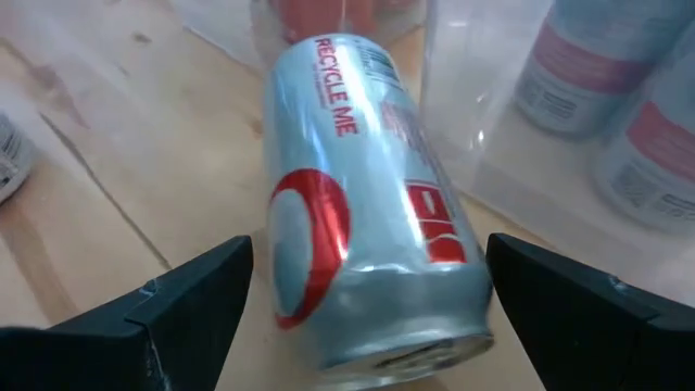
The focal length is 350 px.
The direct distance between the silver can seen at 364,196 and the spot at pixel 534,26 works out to 10.3 in.
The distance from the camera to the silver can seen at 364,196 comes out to 3.5 in.
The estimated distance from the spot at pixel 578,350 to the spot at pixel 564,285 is 0.5 in.
